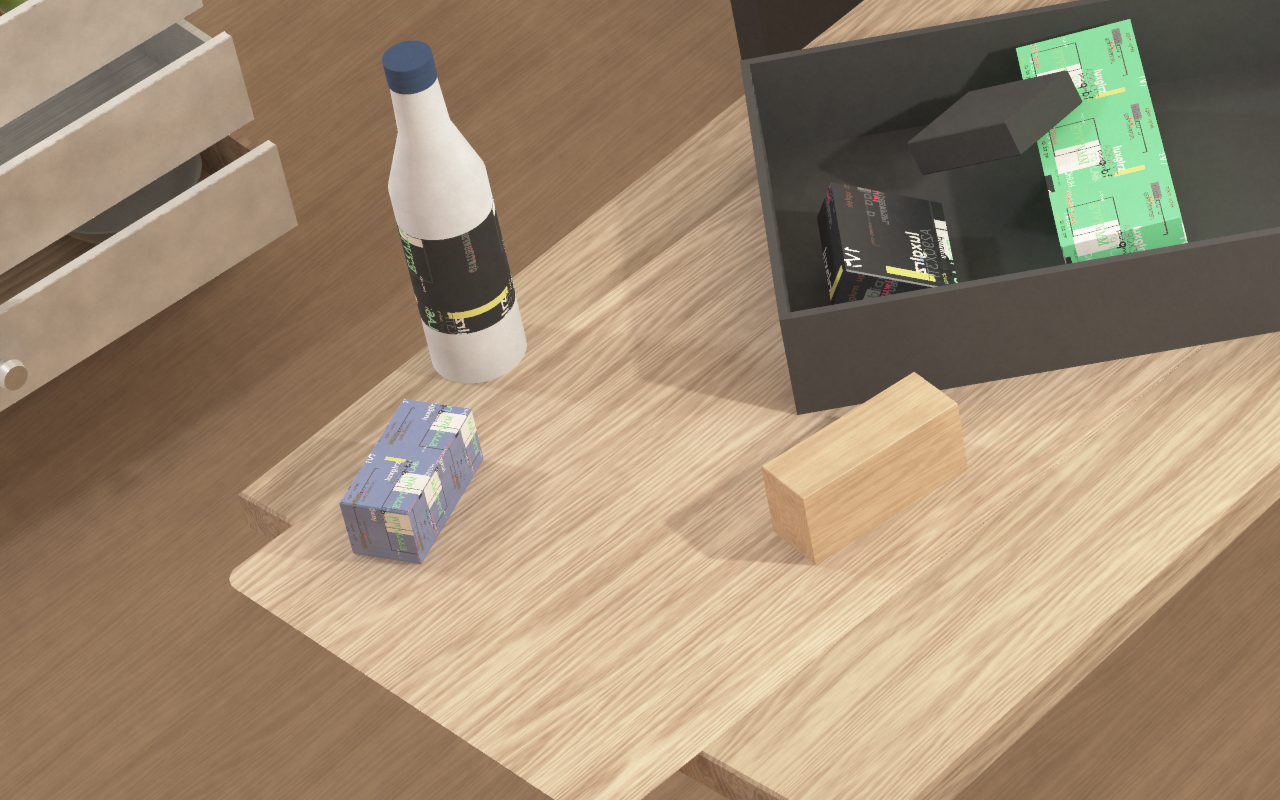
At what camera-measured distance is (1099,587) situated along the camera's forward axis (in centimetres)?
271.8

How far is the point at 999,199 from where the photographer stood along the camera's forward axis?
9.808 feet

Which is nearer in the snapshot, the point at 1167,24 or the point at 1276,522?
the point at 1167,24

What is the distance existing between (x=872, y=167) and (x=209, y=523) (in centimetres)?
132.6

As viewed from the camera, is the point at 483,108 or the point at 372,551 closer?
the point at 372,551

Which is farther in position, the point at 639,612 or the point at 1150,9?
the point at 1150,9

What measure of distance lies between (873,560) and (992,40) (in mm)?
417

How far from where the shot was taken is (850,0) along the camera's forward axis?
4.534m

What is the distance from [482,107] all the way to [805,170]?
1602 millimetres

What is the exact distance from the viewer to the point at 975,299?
9.266ft

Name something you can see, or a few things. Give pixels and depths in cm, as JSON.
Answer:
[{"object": "box", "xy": [1105, 148], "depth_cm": 289.5}]

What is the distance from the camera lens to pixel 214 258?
14.039 feet

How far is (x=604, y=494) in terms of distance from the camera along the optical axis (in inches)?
112.08

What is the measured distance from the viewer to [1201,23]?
302.2 cm

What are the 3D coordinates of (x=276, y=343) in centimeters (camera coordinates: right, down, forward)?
(-33.4, -5.2, 439.9)

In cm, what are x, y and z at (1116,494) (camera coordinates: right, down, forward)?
(27.6, 5.5, 277.4)

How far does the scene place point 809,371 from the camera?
9.353 ft

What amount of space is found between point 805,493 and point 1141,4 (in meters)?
0.461
